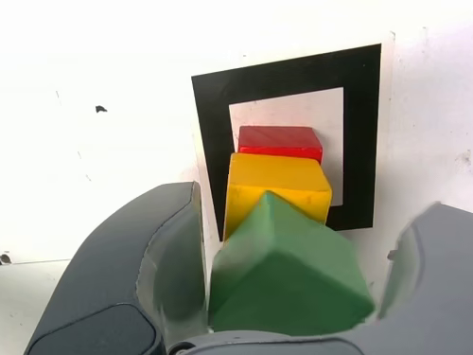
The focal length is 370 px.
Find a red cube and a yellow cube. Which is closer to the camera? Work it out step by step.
Red cube: at (281, 141), depth ≈ 18.4 cm
Yellow cube: at (296, 179), depth ≈ 15.4 cm
Depths: 15.4 < 18.4
Answer: yellow cube
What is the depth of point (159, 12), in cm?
18.8
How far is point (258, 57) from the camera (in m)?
0.193
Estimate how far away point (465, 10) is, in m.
0.174
